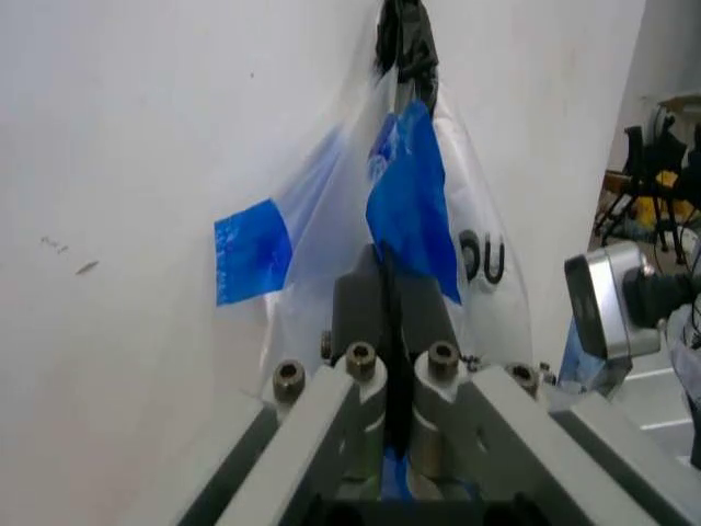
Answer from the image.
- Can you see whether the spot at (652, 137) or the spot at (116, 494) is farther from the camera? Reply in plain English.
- Out of the spot at (652, 137) and the spot at (116, 494), the one further from the camera is the spot at (652, 137).
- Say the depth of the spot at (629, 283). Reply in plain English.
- Relative to the camera, the spot at (629, 283) sits at a depth of 18.2 cm.
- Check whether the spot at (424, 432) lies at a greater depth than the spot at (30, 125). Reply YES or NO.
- NO
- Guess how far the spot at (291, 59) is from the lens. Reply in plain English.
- The spot at (291, 59) is at a depth of 28.6 cm.
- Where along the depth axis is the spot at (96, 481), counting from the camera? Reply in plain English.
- In camera coordinates, the spot at (96, 481) has a depth of 27.1 cm.
